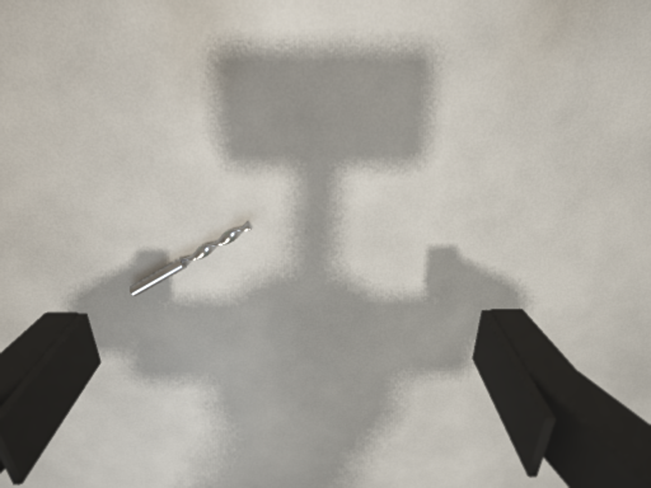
Looking at pixel (491, 23) and pixel (398, 270), what sits nearer the lens is pixel (491, 23).
The image puts pixel (644, 142) at a depth of 16cm.
Measured from the camera, pixel (272, 225) is 16cm away.
Along the camera's viewing axis, pixel (332, 262) is 17cm out.
Measured from the camera, pixel (440, 229) is 17cm away.
Pixel (594, 233) sits 17cm from the camera.
Taking depth into account, pixel (644, 142) and pixel (440, 229) are 8cm apart.
